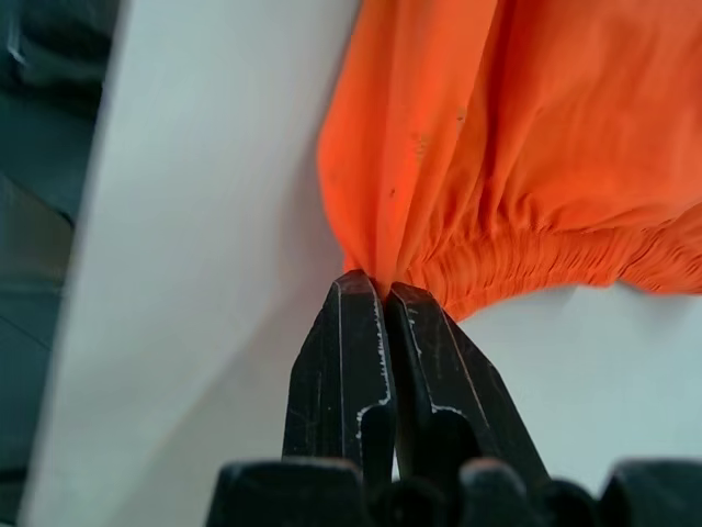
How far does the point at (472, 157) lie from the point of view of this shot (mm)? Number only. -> 118
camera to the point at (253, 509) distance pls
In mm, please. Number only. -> 45
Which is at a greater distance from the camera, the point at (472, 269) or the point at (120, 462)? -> point at (472, 269)
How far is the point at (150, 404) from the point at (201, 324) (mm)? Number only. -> 23
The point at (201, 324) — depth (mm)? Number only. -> 109
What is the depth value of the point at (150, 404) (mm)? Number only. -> 105
